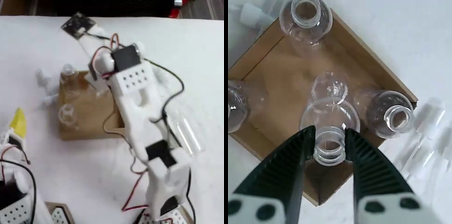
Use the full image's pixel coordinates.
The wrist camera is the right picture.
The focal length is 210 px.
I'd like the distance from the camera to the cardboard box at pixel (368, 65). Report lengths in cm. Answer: 25.0 centimeters
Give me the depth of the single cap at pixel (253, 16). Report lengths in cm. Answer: 24.7 centimeters
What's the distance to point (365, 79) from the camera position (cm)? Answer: 27.8 centimeters
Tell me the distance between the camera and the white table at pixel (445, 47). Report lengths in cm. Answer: 30.3 centimeters
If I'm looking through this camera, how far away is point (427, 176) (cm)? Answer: 30.6 centimeters
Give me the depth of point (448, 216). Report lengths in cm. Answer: 31.8 centimeters
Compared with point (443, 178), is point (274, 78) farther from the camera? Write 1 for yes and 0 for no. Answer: 0
